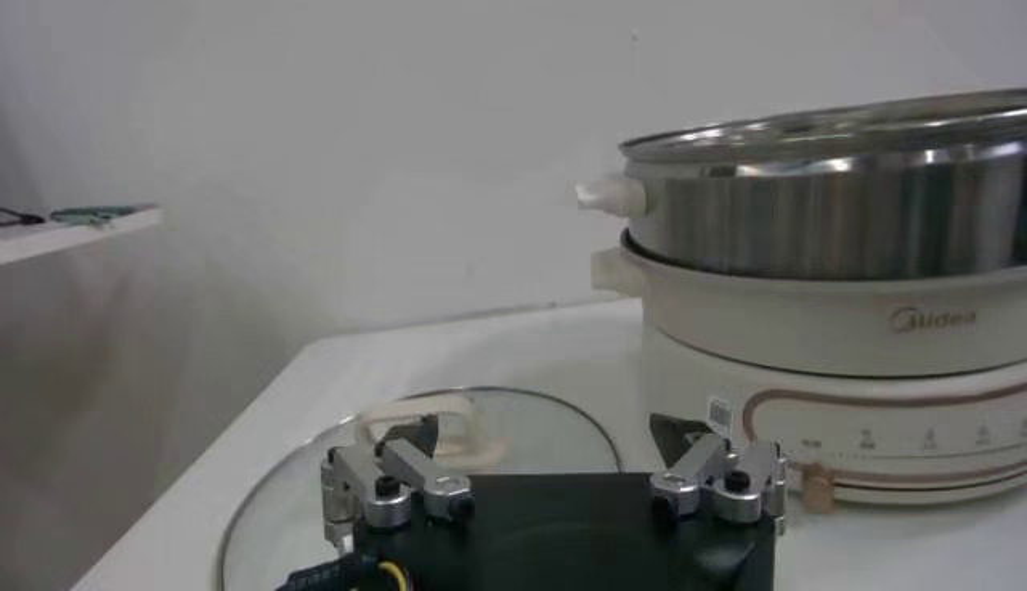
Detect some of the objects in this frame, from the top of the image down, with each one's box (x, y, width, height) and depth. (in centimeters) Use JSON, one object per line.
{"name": "white electric cooker", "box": [578, 90, 449, 421], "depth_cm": 26.7}
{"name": "stainless steel steamer pot", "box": [579, 90, 448, 191], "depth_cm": 24.4}
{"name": "white wall shelf", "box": [0, 207, 162, 58], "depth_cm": 44.8}
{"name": "glass pot lid", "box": [218, 387, 403, 204], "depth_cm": 36.9}

